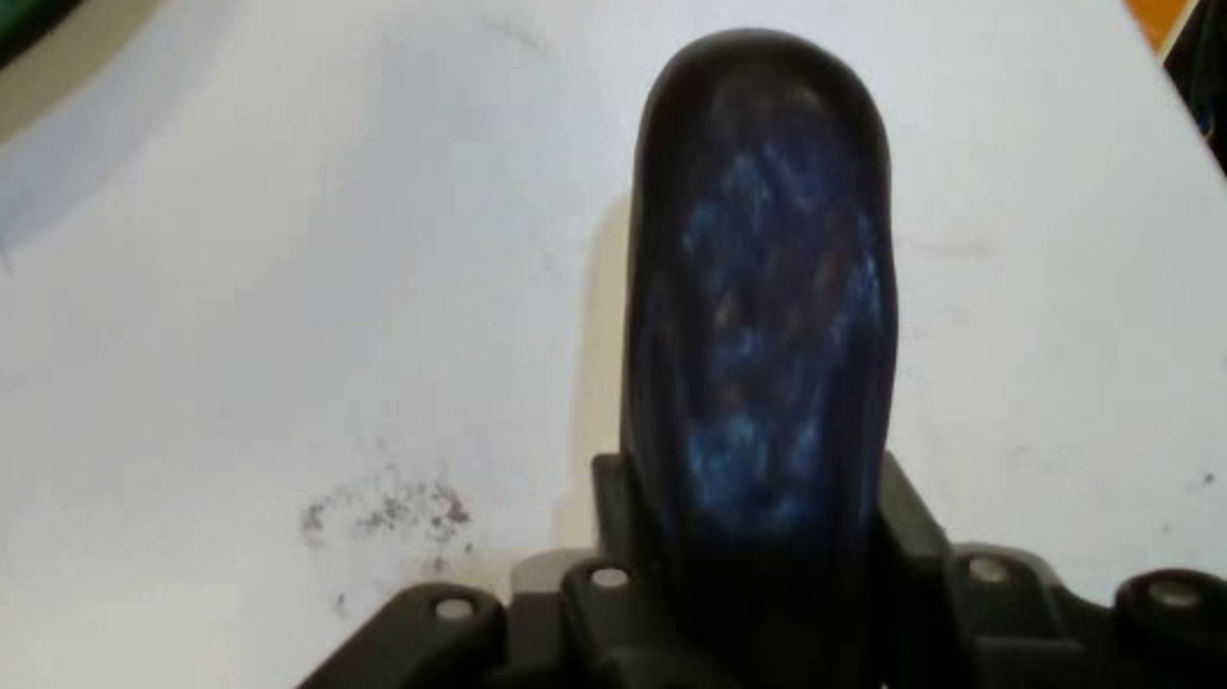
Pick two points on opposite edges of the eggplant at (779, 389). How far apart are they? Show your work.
Real size ≈ 3.1 cm
Edges: (623, 382), (889, 394)
Size in pixels = √((889 − 623)² + (394 − 382)²) = 266 px
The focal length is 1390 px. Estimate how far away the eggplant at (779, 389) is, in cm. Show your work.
Distance = focal length × real size / size in pixels = 1390 × 3.1 / 266 = 16.2 cm
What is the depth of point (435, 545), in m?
0.29
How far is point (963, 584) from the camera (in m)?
0.14
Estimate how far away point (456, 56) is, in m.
0.29
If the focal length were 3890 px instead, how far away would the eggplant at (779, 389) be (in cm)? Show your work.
Distance = focal length × real size / size in pixels = 3890 × 3.1 / 266 = 45.3 cm
